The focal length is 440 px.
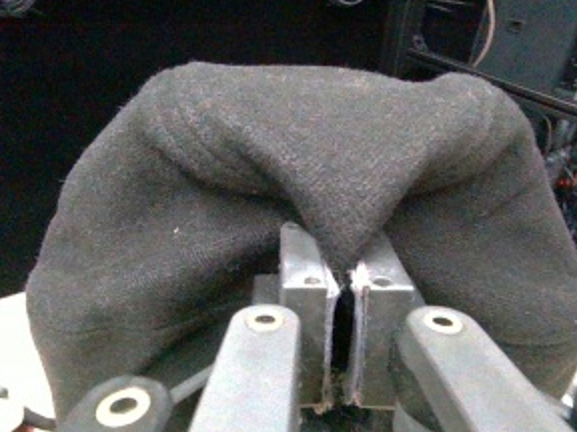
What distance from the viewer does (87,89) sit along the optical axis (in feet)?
3.371

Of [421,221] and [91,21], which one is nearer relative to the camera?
[421,221]

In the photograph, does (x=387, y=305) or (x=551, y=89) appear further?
(x=551, y=89)

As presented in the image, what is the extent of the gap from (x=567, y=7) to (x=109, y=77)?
3.775 ft

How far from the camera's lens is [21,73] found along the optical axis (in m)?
0.937

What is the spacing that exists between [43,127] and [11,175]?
5.45 inches

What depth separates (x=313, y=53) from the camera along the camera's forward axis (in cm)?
133.9

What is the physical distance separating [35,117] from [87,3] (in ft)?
0.926

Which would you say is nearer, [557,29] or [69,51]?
[69,51]

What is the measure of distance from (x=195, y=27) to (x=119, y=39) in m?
0.194

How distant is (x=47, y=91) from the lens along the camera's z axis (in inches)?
38.62

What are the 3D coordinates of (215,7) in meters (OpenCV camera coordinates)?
(-0.186, -0.532, 1.103)

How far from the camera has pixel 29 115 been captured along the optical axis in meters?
0.983

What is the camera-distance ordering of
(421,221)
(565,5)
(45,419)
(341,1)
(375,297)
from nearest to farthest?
1. (375,297)
2. (421,221)
3. (45,419)
4. (565,5)
5. (341,1)

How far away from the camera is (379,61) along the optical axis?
1450 millimetres

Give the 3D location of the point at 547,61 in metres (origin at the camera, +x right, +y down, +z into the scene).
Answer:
(0.693, -0.415, 1.165)

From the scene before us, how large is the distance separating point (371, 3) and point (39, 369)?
134.8 centimetres

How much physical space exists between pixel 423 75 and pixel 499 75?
241 millimetres

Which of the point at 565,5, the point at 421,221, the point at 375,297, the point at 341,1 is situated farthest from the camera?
the point at 341,1

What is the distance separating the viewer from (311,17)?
1.277 meters

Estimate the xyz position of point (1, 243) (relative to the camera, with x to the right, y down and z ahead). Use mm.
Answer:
(-724, 68, 1081)

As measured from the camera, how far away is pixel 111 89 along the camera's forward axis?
1.058m

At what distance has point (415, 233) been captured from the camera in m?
0.108
